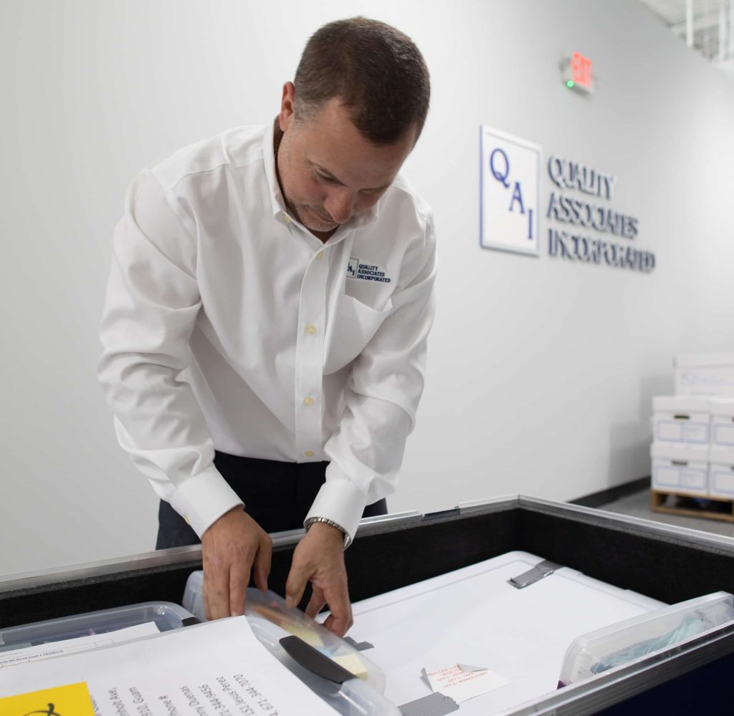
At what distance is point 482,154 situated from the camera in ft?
10.3

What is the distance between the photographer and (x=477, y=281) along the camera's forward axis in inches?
125

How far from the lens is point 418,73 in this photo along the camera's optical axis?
32.1 inches

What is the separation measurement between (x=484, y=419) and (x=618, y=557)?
220 cm

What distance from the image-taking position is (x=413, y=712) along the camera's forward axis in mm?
702

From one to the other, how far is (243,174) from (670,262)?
14.4 feet

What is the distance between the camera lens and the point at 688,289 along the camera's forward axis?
16.0 feet

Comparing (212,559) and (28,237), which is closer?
(212,559)

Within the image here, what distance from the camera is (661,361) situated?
4.61 meters

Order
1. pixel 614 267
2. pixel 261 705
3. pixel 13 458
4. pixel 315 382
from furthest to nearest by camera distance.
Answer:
pixel 614 267
pixel 13 458
pixel 315 382
pixel 261 705

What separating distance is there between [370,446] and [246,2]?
192cm

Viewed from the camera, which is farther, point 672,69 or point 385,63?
point 672,69

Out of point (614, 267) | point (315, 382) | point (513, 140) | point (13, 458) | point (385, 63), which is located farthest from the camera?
point (614, 267)

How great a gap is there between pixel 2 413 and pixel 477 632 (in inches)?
60.5

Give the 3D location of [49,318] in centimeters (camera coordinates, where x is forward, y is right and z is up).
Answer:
(190, -95, 12)

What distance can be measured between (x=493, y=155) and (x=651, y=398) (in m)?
2.32

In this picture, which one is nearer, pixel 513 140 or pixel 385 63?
pixel 385 63

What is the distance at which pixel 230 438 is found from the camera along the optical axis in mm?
1171

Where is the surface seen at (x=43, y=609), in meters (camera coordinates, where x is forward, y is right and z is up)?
(0.76, -0.39, -0.30)

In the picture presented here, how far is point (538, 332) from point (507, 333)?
0.30 meters

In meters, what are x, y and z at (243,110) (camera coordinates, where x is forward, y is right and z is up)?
(2.29, -0.44, 0.89)

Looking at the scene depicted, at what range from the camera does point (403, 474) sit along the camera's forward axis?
285 centimetres

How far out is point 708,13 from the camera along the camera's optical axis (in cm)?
507
